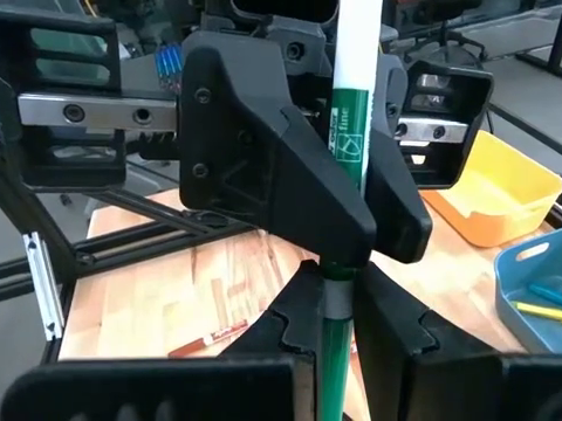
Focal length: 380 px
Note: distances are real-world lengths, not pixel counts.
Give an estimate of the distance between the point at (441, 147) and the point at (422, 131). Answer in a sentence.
It's about 0.022 m.
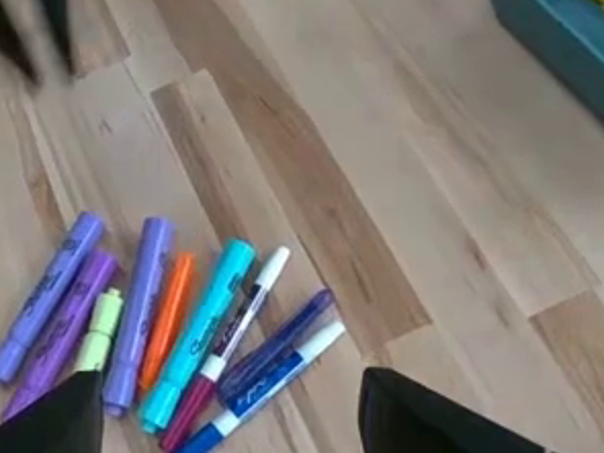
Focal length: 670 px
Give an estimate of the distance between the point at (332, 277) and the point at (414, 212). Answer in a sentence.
It's about 0.063 m.
